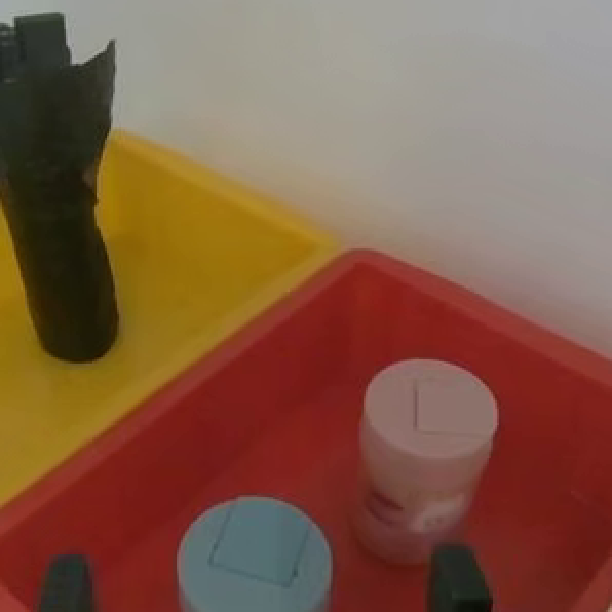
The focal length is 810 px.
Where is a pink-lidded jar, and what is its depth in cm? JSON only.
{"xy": [430, 426], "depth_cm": 30.4}
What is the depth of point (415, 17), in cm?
37.2
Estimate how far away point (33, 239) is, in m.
0.388
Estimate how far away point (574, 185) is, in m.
0.360
